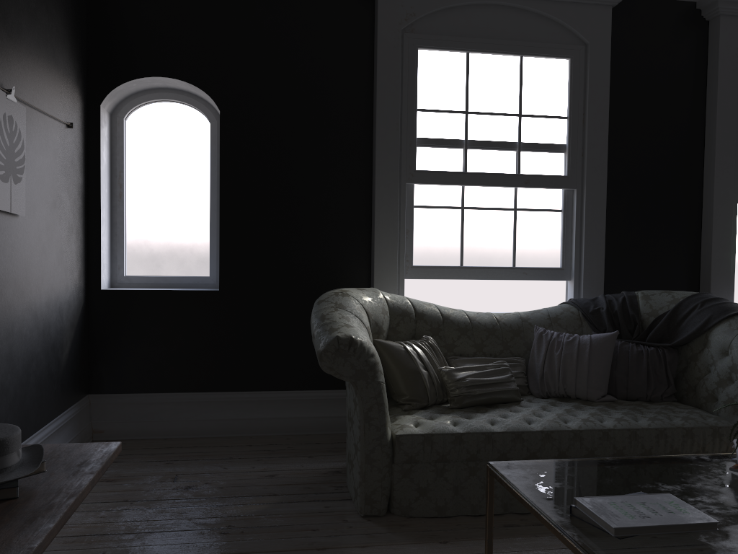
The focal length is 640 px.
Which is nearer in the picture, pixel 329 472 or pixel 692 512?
pixel 692 512

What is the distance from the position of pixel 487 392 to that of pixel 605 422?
67cm

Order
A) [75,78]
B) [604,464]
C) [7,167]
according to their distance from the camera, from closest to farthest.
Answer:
[604,464] → [7,167] → [75,78]

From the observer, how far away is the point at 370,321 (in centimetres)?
389

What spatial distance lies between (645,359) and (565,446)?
1057mm

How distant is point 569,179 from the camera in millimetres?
4990

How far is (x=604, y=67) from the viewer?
4966 mm

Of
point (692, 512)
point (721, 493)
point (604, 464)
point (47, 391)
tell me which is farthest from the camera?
point (47, 391)

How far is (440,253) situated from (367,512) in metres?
2.27

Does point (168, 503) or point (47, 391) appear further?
point (47, 391)

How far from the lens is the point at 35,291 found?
355 cm

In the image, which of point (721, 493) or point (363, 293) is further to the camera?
point (363, 293)

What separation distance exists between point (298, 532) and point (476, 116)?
328 cm

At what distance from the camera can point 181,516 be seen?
10.7 ft

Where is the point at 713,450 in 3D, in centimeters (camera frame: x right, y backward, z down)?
(191, -355, 89)

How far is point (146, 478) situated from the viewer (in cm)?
380

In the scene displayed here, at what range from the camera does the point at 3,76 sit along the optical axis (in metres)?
3.10

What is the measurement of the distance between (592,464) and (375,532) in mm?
1200

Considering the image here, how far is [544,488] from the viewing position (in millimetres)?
2098

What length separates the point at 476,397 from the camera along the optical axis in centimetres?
377

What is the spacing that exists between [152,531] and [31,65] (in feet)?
8.30

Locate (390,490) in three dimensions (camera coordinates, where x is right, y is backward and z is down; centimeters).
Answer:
(11, -331, 104)

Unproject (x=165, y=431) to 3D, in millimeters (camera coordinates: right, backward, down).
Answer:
(-1483, -4655, 1028)
